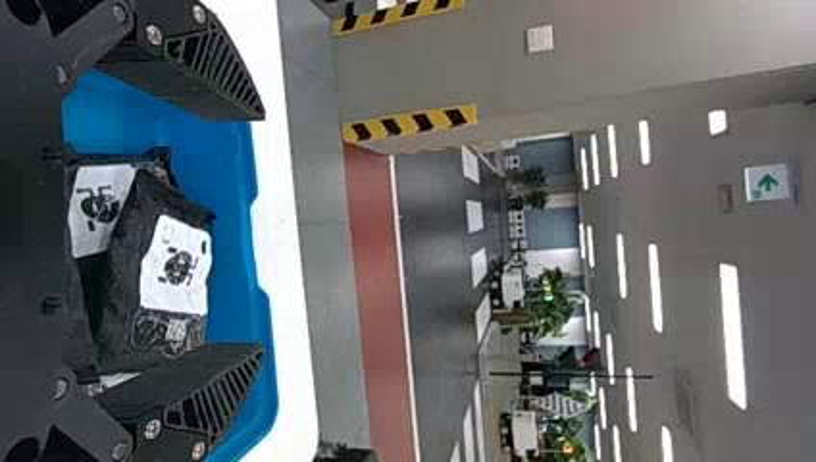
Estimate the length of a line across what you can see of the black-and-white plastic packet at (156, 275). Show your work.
Real span ≈ 6.9 cm
Opposite edges: (105, 270), (206, 280)
Apparent span = √((206 - 105)² + (280 - 270)²) = 101 px
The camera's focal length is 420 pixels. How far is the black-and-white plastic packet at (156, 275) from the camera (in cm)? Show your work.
Depth = focal length × real span / apparent span = 420 × 6.9 / 101 = 28.7 cm
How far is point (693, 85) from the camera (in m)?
2.02
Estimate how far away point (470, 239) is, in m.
7.07
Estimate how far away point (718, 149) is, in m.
3.72
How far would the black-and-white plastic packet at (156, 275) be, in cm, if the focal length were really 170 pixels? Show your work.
Depth = focal length × real span / apparent span = 170 × 6.9 / 101 = 11.6 cm
